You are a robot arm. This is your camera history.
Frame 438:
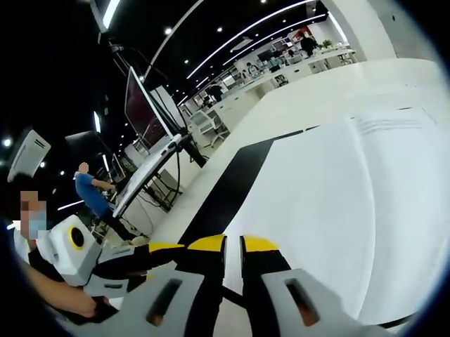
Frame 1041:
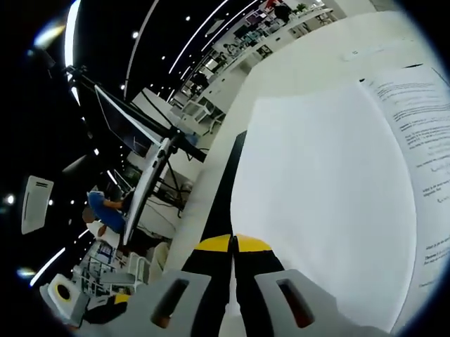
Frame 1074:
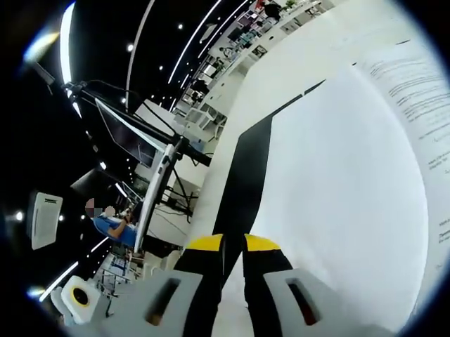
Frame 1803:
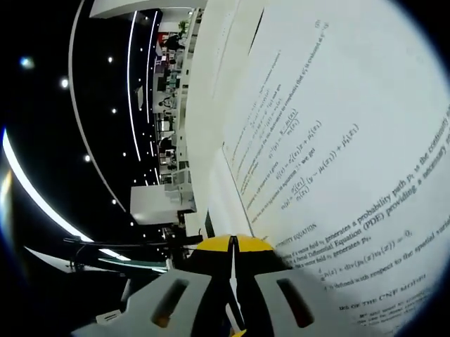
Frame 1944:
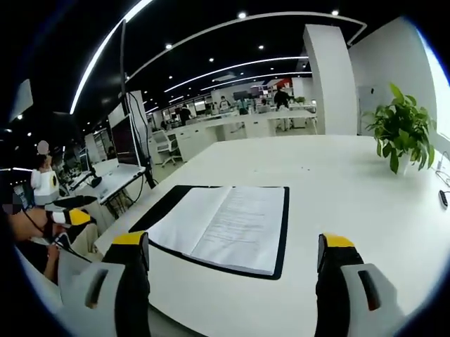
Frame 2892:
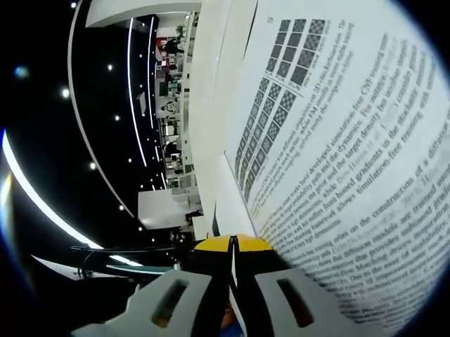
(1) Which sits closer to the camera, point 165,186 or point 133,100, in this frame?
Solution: point 133,100
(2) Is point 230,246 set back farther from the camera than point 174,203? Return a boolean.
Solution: false
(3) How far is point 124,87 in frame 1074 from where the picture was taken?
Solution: 237.3 centimetres
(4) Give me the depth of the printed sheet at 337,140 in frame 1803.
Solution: 5.4 centimetres
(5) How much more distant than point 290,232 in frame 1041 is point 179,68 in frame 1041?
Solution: 419.1 centimetres
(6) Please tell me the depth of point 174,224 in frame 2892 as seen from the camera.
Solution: 427.9 centimetres
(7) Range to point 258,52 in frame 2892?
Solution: 8.9 centimetres
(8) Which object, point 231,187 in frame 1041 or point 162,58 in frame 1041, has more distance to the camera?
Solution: point 162,58 in frame 1041
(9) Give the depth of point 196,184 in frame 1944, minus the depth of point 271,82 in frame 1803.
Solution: 54.1 centimetres
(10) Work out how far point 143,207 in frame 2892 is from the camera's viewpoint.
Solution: 395.9 centimetres
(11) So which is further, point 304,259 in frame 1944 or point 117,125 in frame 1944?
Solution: point 117,125 in frame 1944
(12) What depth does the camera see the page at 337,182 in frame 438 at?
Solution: 14.2 centimetres
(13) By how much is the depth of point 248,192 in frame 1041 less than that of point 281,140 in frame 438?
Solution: 9.6 centimetres
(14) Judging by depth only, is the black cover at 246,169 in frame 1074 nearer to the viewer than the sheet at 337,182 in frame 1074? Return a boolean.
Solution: false
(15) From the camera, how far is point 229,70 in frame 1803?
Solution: 18.0 centimetres
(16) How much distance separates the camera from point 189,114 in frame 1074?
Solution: 293.9 centimetres
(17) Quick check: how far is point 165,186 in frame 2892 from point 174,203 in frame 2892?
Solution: 174.1 centimetres
